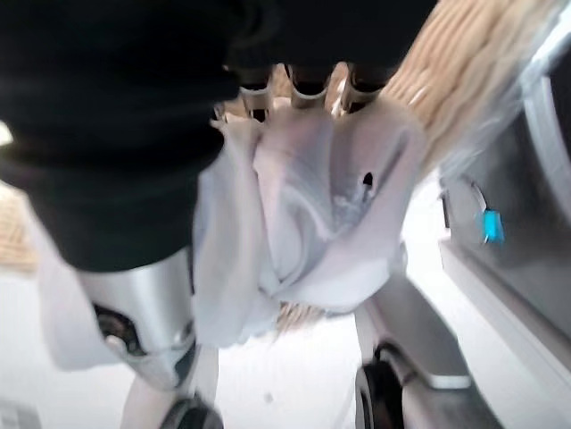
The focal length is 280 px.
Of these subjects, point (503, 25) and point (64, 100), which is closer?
point (64, 100)

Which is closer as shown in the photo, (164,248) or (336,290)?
(164,248)

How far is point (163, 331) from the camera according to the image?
3.08 inches

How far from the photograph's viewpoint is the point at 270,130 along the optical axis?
0.397 ft

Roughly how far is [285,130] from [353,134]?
2.9 centimetres

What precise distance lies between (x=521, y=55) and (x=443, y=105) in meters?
0.04

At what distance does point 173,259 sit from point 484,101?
0.20m

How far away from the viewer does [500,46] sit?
14.9 centimetres

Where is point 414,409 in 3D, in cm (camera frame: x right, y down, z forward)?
(5.1, 6.5, 10.1)

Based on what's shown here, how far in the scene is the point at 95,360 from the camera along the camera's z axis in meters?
0.12

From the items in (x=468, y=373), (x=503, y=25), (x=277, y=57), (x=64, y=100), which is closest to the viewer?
(x=64, y=100)

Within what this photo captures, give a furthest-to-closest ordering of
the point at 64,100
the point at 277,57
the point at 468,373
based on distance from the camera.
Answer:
the point at 468,373, the point at 277,57, the point at 64,100

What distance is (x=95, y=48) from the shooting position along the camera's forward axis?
41 mm

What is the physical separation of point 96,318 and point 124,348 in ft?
0.04

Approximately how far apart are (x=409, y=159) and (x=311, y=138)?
40mm

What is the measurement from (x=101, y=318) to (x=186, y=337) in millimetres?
23

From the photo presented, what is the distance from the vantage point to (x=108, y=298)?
7.1 cm

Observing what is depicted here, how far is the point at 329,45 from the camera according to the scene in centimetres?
6.5

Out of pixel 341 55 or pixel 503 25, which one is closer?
pixel 341 55

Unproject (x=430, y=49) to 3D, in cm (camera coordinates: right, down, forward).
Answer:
(9.1, -10.2, 16.2)

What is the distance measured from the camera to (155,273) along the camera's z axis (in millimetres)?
71

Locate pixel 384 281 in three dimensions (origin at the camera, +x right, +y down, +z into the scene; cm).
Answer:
(4.6, 2.2, 11.6)

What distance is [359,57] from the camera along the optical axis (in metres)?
0.07
